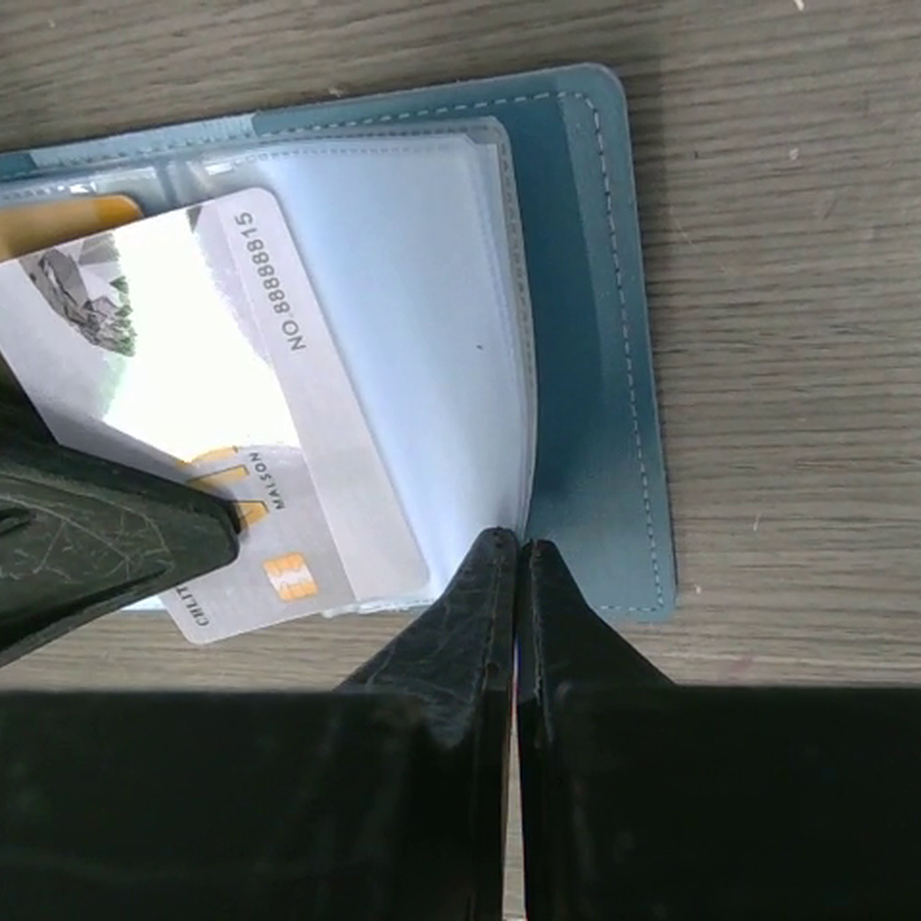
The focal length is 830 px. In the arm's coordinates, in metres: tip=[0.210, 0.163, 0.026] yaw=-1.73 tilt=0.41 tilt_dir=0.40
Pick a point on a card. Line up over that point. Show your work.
Card: pixel (154, 321)
Spot straight below the gripper: (534, 517)
Offset right in the picture ≈ -0.065 m
Offset up in the picture ≈ 0.038 m
Picture right, in the arm's axes = (cos(yaw), sin(yaw)) = (cos(-1.73), sin(-1.73)) = (-0.159, -0.987)
Picture up, in the arm's axes = (-sin(yaw), cos(yaw)) = (0.987, -0.159)
Move = offset right × picture right + offset up × picture up = -0.065 × (-0.159, -0.987) + 0.038 × (0.987, -0.159) = (0.048, 0.058) m
New position = tip + move = (0.210, 0.163) + (0.048, 0.058) = (0.258, 0.221) m
Distance to move = √(0.048² + 0.058²) = 0.075 m
Lined up before moving (within 0.02 m)? 0.075 ≥ 0.02, so no
